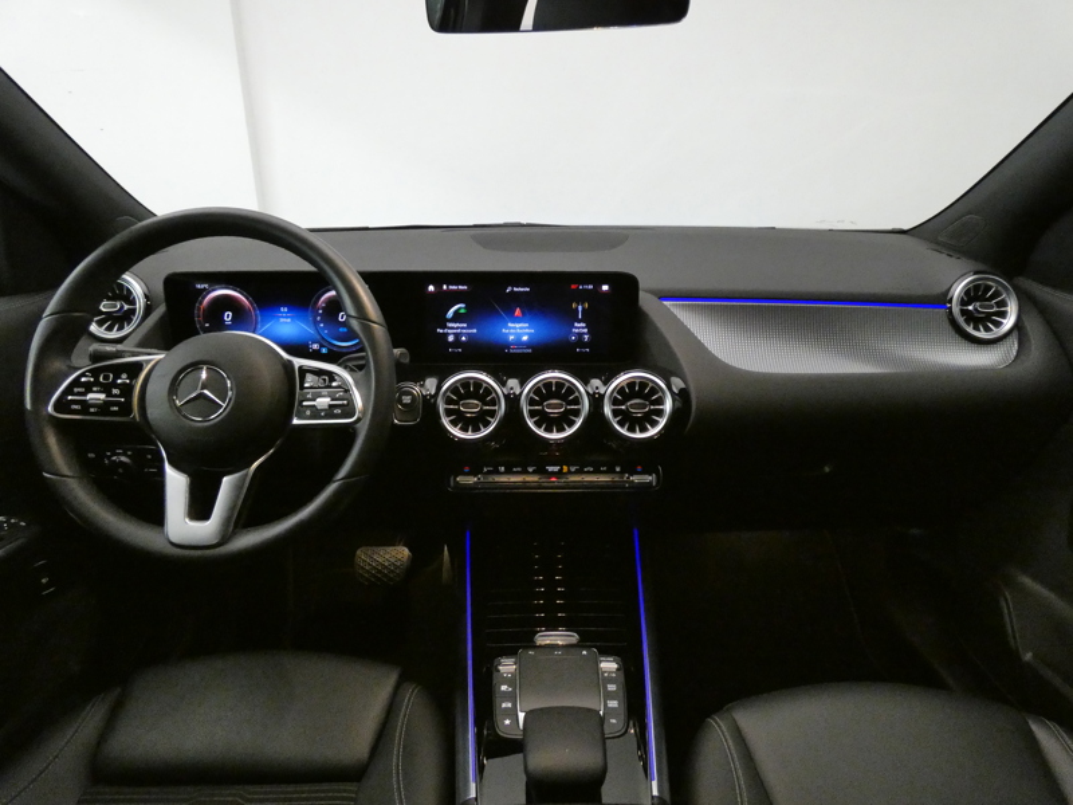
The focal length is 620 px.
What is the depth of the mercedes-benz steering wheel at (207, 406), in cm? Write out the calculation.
Opposite edges: (25, 383), (394, 383)
Actual size ≈ 39.4 cm
Size in the image = 394 − 25 = 369 px
Depth = focal length × actual size / size in the image = 620 × 39.4 / 369 = 66.2 cm
